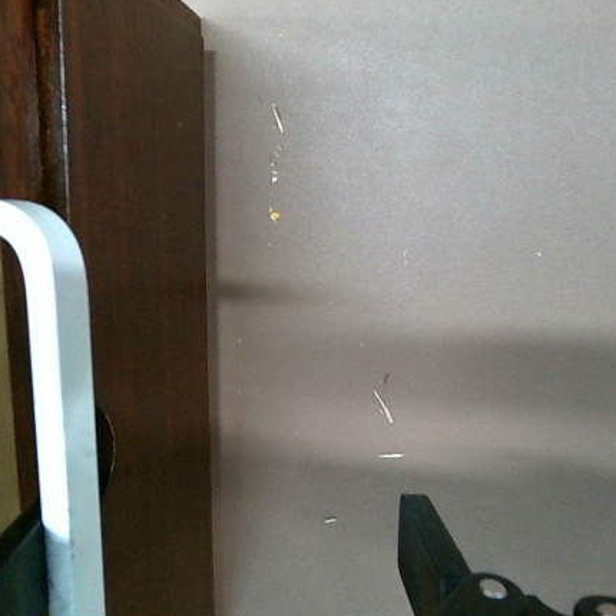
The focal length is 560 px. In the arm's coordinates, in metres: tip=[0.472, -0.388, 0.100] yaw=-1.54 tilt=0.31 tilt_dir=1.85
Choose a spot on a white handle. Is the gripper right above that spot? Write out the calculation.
White handle: at (46, 248)
Spot straight below the gripper: (319, 389)
Gap right in the image ≈ -0.025 m
Gap up in the image ≈ 0.080 m
Image right, in the arm's axes = (cos(yaw), sin(yaw)) = (cos(-1.54), sin(-1.54)) = (0.031, -1.000)
Image up, in the arm's axes = (-sin(yaw), cos(yaw)) = (1.000, 0.031)
Move = gap right · image right + gap up · image up = -0.025 · (0.031, -1.000) + 0.080 · (1.000, 0.031) = (0.079, 0.027) m
Goal = tip + move = (0.472, -0.388) + (0.079, 0.027) = (0.551, -0.361) m
Length of the move = √(0.079² + 0.027²) = 0.083 m
Lined up (within 0.02 m)? 0.083 ≥ 0.02, so no
